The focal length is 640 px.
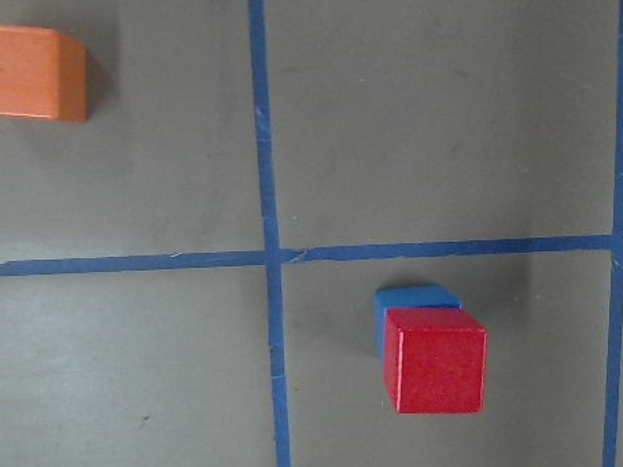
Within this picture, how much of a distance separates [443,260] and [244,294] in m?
0.137

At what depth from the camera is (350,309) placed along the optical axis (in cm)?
43.3

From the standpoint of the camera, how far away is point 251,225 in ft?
1.395

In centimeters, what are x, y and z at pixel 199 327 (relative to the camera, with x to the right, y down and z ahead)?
(-7.6, 6.4, 43.2)

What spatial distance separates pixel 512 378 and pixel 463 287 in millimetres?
76

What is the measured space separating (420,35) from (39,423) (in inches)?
14.35

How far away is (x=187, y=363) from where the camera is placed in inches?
17.13

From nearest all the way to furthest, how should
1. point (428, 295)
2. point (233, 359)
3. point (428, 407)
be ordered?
point (428, 407), point (428, 295), point (233, 359)

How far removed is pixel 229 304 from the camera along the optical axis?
0.431m

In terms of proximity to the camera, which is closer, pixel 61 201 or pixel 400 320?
pixel 400 320

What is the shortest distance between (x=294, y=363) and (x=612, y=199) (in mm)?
243

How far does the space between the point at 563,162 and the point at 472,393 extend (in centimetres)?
17.8

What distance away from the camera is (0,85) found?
14.35 inches

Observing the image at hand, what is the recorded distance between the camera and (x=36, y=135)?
1.363ft

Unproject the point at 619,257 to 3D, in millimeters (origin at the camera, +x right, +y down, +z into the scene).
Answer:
(212, 16, 433)

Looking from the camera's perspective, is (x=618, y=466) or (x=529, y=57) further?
(x=618, y=466)

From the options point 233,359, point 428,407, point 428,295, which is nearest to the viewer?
point 428,407

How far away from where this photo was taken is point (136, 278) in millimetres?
428

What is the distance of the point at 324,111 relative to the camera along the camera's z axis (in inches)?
16.45

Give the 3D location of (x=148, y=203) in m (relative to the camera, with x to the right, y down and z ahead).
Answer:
(-0.106, -0.019, 0.422)

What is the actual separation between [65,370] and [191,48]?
22.9cm

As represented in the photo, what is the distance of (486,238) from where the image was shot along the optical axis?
43.0 centimetres

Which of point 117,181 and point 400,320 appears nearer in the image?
point 400,320
